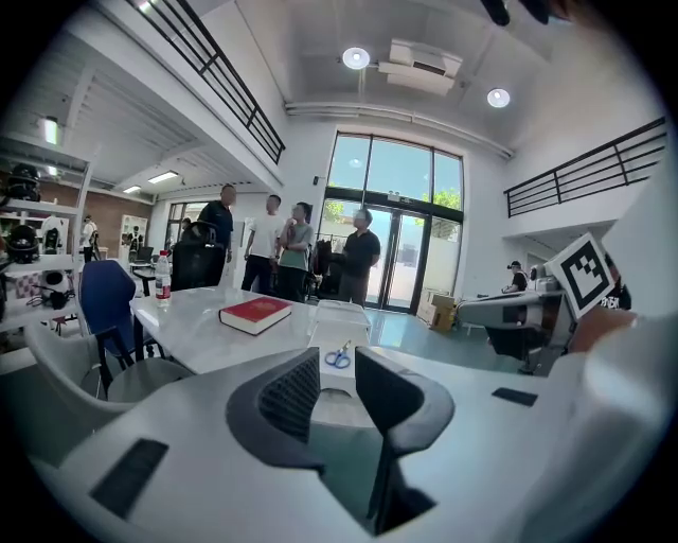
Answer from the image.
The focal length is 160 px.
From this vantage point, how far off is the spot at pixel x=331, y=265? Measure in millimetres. 3095 mm
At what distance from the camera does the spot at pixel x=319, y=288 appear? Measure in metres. 2.754 m
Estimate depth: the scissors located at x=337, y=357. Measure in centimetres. 40.8 cm
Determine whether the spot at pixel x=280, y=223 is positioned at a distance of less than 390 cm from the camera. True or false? True
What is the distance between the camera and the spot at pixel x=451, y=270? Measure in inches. 137.4 in
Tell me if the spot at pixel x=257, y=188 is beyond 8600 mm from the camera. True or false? False
